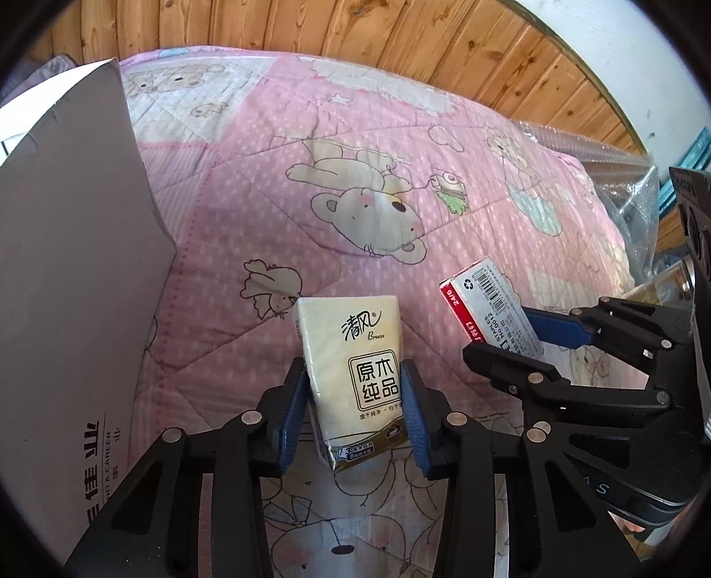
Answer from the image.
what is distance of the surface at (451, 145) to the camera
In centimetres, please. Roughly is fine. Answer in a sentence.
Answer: The estimated depth of the surface at (451, 145) from the camera is 28 centimetres.
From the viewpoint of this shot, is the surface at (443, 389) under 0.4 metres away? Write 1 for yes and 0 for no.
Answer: 1
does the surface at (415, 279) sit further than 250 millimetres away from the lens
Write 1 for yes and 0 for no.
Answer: 0
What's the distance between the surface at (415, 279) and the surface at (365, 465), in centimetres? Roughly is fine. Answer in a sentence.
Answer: Measured point to point, the surface at (415, 279) and the surface at (365, 465) are 12 centimetres apart.
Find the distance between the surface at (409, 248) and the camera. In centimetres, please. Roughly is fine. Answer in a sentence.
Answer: The surface at (409, 248) is at a depth of 19 centimetres.
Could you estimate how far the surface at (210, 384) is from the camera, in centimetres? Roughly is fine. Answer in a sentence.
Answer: The surface at (210, 384) appears at a camera distance of 12 centimetres.
